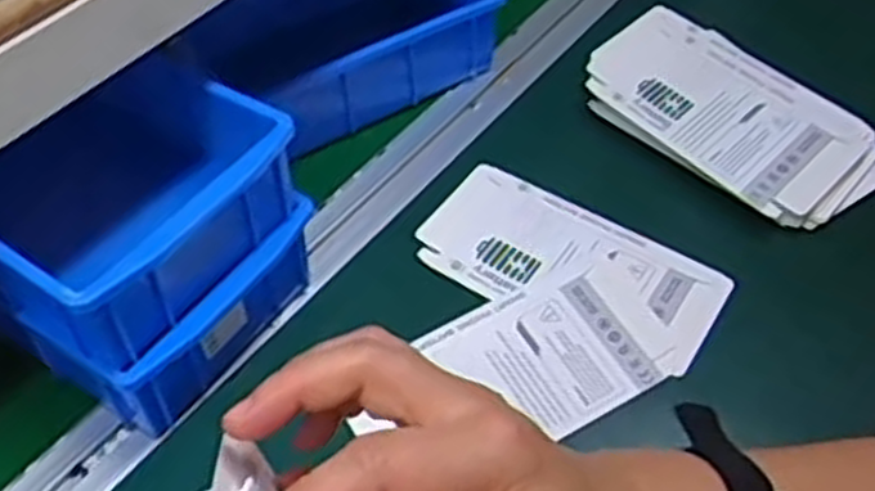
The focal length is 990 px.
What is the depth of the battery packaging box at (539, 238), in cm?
57.7
